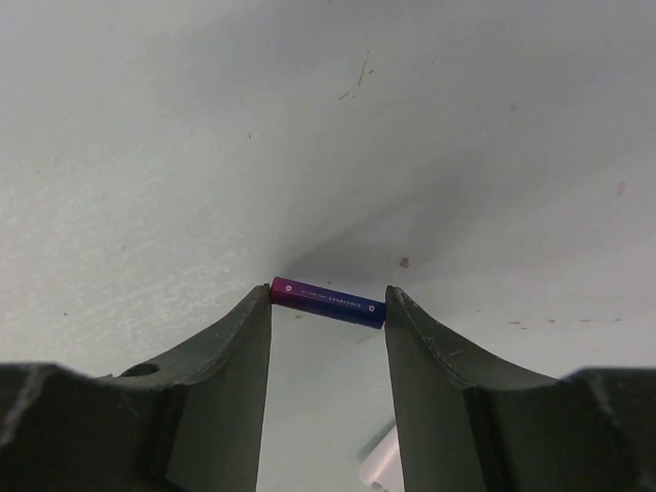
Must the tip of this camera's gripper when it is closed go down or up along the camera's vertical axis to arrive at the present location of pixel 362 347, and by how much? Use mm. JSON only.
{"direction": "down", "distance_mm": 25}

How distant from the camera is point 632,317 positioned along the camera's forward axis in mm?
171

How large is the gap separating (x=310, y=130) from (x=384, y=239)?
0.049 m

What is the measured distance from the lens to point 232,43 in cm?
12.8

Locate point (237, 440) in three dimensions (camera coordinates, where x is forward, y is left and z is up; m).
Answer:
(0.091, 0.022, -0.044)

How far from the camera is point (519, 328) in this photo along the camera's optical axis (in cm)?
17.0

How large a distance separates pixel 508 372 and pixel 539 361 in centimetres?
12.4

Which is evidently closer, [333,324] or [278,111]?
[278,111]

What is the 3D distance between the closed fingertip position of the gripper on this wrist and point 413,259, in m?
0.036

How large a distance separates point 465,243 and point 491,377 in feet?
0.315

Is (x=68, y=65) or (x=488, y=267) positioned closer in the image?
(x=68, y=65)

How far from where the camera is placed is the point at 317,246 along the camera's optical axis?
0.503ft

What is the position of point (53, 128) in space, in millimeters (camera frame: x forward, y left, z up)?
(134, 94, 41)

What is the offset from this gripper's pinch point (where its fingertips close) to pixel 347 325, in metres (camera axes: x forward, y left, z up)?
(0.016, -0.008, -0.015)

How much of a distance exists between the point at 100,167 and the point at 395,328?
11.5 centimetres

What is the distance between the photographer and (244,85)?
0.436ft

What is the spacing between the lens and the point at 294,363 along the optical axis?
170 mm

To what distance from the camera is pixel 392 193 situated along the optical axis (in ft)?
0.484

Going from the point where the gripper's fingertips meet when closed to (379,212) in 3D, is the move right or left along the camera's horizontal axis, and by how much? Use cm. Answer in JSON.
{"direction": "right", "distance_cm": 1.9}

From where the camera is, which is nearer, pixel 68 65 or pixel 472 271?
pixel 68 65

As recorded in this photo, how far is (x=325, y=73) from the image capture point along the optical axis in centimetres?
13.3

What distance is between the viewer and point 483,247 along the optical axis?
157 millimetres

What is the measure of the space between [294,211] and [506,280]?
0.090 m

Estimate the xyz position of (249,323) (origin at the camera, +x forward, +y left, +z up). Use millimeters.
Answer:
(105, 22, -20)

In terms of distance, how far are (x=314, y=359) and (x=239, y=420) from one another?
80 millimetres
